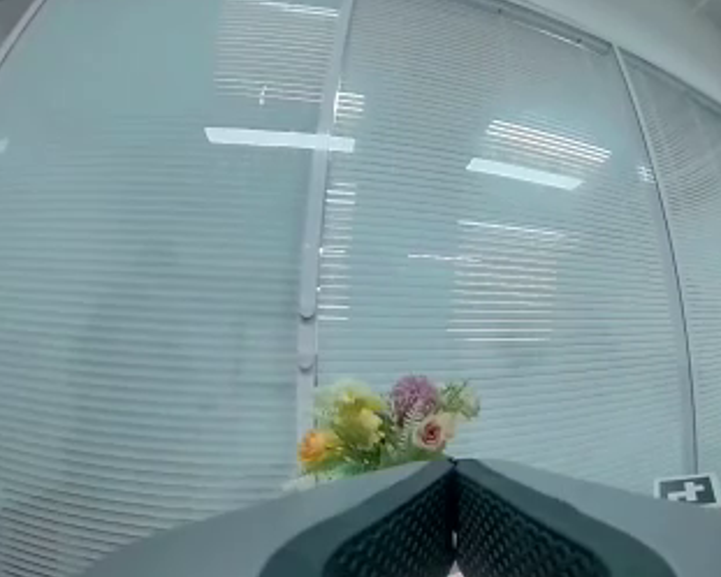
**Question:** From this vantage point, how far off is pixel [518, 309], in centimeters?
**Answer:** Depth: 74 centimeters.

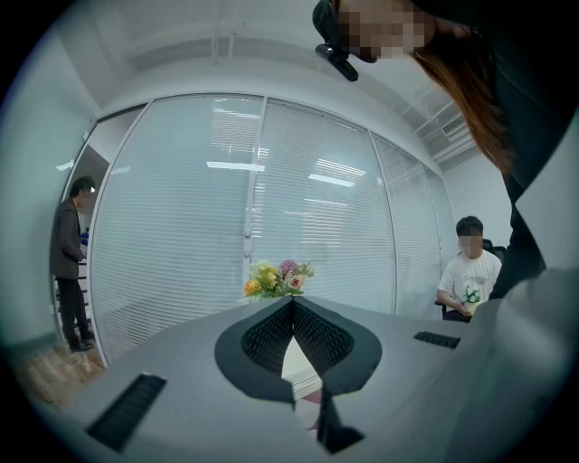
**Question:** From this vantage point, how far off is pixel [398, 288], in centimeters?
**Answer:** Depth: 87 centimeters.

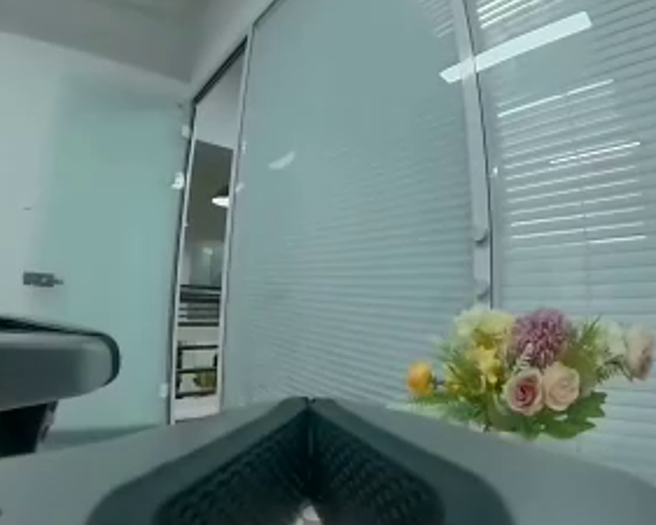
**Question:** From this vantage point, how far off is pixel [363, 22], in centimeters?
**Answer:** Depth: 88 centimeters.

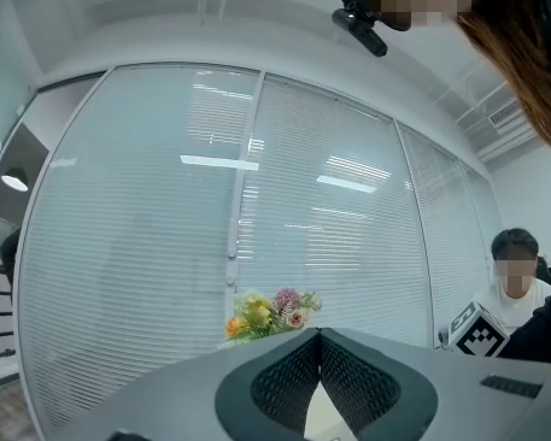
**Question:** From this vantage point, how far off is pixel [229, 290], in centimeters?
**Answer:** Depth: 63 centimeters.

